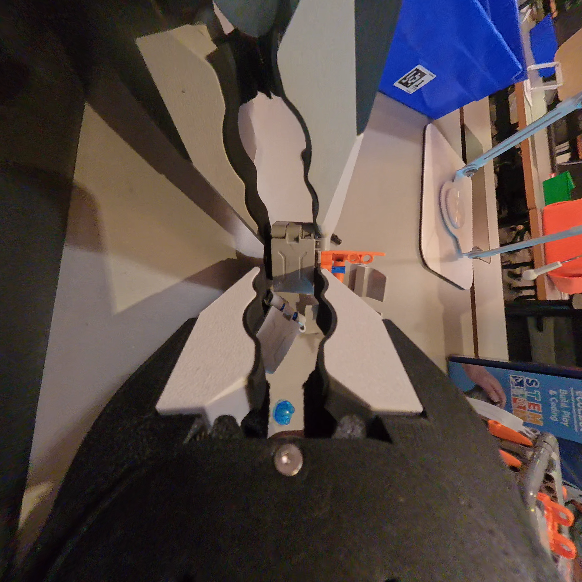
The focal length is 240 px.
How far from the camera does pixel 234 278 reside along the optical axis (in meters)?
0.164

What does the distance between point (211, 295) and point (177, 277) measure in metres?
0.022

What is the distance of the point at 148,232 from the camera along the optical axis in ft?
0.448

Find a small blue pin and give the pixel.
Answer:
(338, 269)

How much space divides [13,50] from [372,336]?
177 millimetres

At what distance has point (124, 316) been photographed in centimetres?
12.7

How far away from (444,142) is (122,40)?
454 mm

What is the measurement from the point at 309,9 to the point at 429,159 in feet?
1.160

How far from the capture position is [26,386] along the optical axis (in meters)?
0.097

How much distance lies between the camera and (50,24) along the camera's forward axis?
0.347ft

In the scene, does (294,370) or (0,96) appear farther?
(294,370)

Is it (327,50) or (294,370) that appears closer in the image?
(327,50)

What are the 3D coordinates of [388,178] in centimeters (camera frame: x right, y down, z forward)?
(11.5, -13.3, 28.8)

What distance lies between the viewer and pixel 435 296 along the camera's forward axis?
33.2 centimetres

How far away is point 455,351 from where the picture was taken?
35.3cm

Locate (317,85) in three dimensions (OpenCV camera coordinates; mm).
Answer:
(9, -71, 84)

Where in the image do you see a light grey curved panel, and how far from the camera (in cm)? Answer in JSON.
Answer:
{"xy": [277, 343], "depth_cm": 15.0}

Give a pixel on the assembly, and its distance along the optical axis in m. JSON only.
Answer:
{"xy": [292, 252], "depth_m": 0.133}

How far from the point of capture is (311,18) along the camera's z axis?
72 mm

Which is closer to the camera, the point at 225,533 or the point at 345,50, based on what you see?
the point at 225,533
